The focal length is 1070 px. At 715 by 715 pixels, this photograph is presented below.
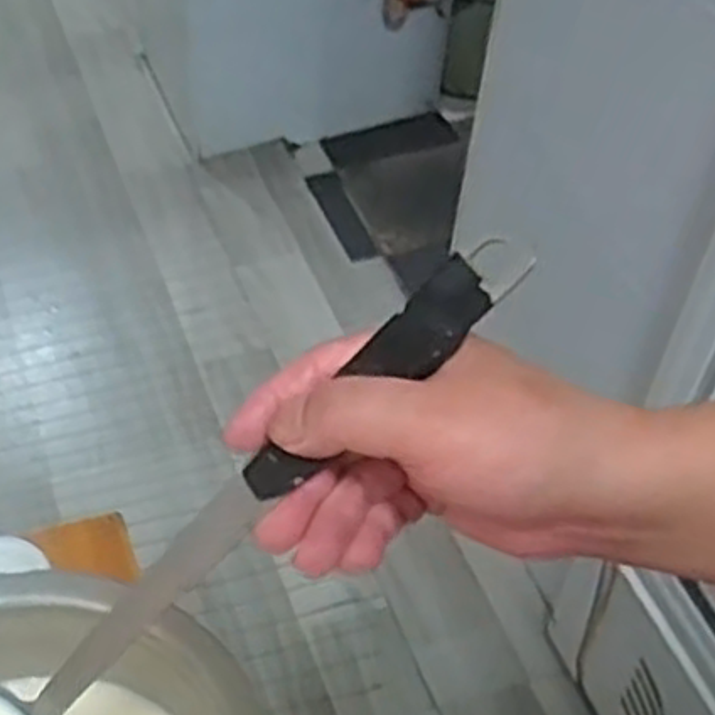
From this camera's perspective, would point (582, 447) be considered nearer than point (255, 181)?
Yes

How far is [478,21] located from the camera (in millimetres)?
2447

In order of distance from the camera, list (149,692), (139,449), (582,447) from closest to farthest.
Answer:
(582,447) → (149,692) → (139,449)

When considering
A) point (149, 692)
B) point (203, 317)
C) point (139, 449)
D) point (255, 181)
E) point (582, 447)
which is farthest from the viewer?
point (255, 181)

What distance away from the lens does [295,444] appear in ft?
1.196

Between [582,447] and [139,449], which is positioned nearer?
[582,447]

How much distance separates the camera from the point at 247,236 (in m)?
2.154

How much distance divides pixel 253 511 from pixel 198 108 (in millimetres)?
2017

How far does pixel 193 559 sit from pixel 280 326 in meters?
1.588

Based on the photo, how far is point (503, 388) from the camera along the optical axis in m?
0.365

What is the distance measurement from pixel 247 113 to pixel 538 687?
1.363 metres

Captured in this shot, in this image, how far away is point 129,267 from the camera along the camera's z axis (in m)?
2.095

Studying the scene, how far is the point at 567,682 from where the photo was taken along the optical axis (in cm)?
146.3

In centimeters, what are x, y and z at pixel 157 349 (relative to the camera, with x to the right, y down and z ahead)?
(-36.4, -1.5, 193.5)

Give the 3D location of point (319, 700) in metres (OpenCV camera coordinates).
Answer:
(-0.050, 0.476, 1.443)

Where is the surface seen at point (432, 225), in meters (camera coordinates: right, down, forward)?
(0.147, -0.270, 2.408)

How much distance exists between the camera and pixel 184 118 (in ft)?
7.904

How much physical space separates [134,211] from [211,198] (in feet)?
0.530

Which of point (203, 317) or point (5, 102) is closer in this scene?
point (203, 317)

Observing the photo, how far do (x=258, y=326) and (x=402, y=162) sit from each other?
648 millimetres

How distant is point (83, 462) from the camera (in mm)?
1744

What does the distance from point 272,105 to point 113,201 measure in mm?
381

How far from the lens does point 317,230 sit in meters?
2.186
